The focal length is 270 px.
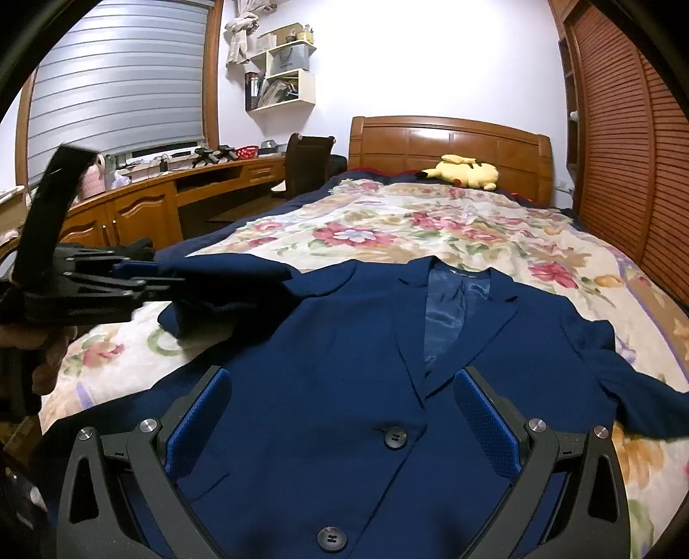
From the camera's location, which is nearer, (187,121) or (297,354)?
(297,354)

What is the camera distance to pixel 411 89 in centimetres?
144.1

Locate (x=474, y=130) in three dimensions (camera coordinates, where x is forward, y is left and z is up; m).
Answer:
(1.379, -0.868, 1.067)

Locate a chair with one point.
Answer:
(308, 164)

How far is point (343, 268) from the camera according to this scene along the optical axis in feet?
1.398

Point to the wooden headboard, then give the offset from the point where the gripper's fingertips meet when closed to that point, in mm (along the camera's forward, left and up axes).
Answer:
[452, 142], offset (1339, -729, 1031)

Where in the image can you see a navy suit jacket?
[345,344]

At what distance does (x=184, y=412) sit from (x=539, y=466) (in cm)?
10.6

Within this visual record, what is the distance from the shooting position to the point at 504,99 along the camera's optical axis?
1.239 metres

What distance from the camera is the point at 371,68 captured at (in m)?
1.447

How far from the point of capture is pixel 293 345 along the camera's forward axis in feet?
0.931

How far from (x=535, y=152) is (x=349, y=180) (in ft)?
4.218

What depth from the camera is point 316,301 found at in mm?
347

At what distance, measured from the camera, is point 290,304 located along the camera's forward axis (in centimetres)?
34.0

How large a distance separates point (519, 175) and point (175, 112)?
2448mm

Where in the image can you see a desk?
[142,207]

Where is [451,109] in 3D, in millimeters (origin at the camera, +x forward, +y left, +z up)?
(1414, -747, 1252)

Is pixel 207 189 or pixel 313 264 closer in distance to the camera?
pixel 313 264

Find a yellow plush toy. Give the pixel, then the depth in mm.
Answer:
[465,172], 1249 mm

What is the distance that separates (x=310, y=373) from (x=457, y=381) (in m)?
0.175

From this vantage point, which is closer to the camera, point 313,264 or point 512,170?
point 313,264

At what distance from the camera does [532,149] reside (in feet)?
4.117
